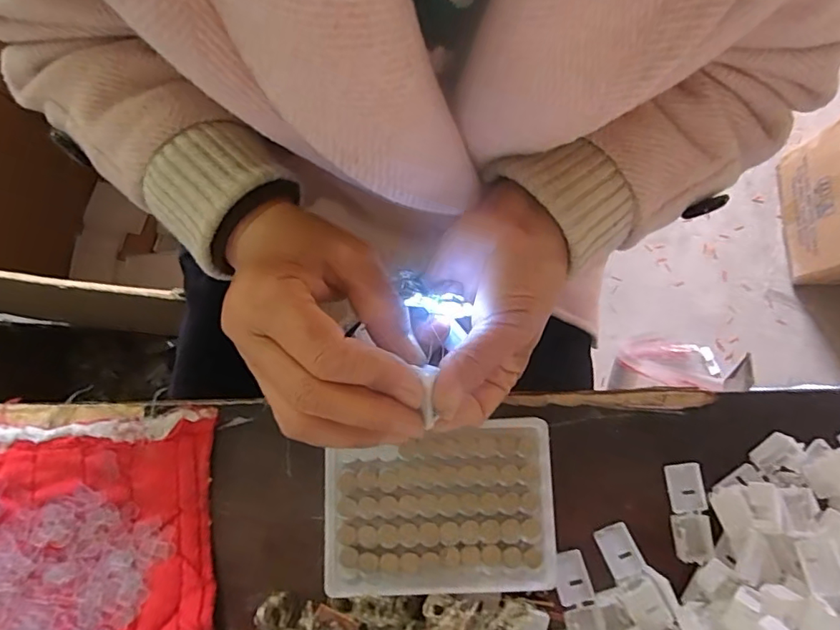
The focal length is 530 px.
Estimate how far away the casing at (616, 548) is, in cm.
31.4
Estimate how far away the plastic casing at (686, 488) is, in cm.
31.9
